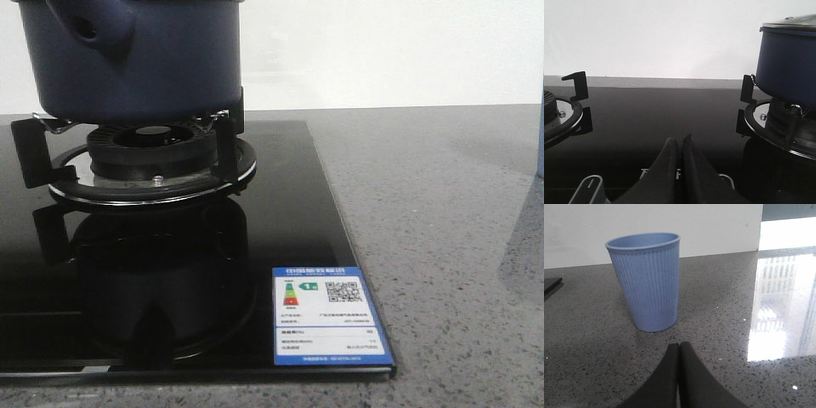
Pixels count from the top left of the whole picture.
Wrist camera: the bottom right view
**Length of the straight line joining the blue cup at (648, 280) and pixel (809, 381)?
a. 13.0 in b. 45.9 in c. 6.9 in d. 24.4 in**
c

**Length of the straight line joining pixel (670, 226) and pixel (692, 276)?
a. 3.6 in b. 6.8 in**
b

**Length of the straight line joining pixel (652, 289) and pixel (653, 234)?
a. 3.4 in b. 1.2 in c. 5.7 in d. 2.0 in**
a

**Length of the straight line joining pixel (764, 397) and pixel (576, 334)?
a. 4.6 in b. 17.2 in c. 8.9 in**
c

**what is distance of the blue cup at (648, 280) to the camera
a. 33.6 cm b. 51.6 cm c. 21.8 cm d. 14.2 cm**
c

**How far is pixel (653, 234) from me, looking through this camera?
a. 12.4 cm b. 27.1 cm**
b

